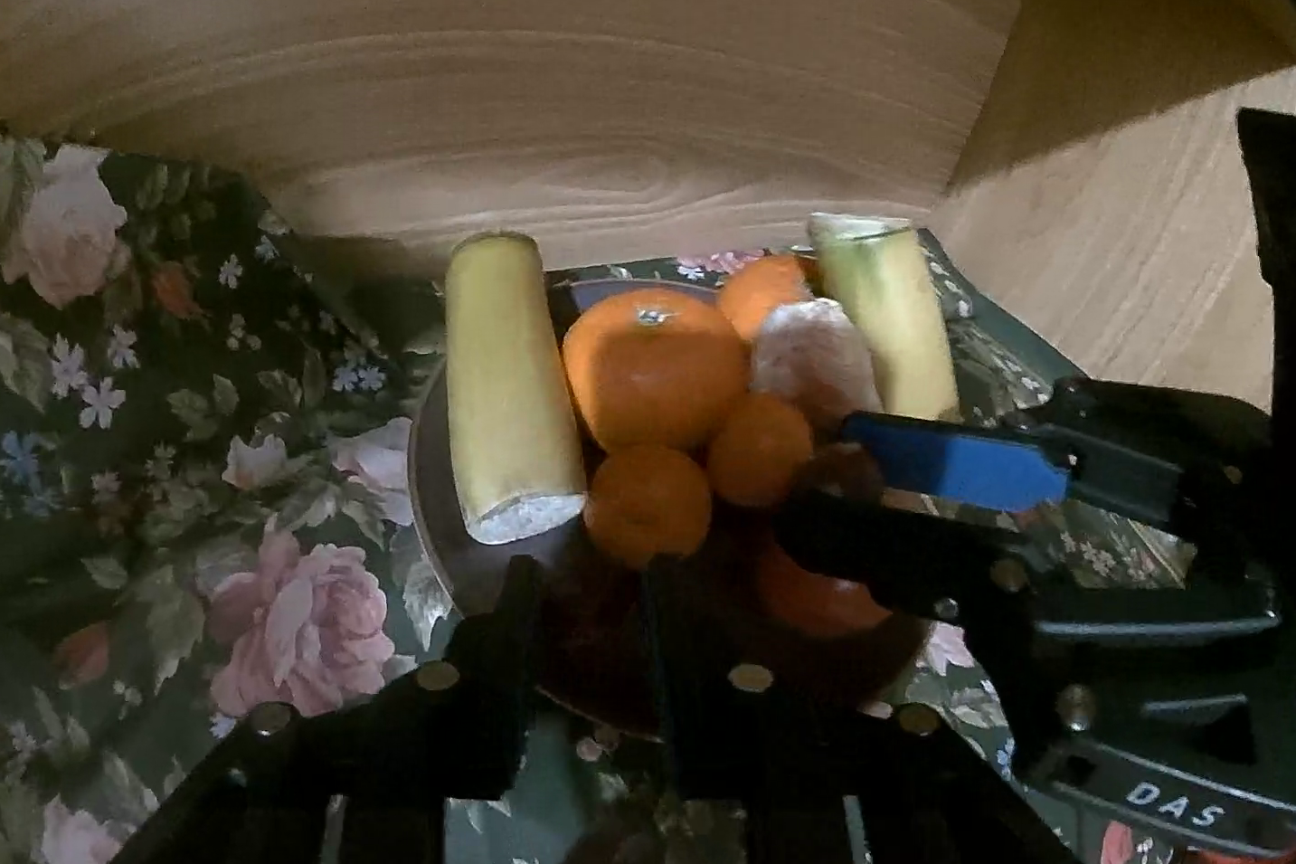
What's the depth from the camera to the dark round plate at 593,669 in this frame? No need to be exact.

About 132 millimeters.

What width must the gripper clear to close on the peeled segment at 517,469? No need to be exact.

Best guess: 35 millimeters.

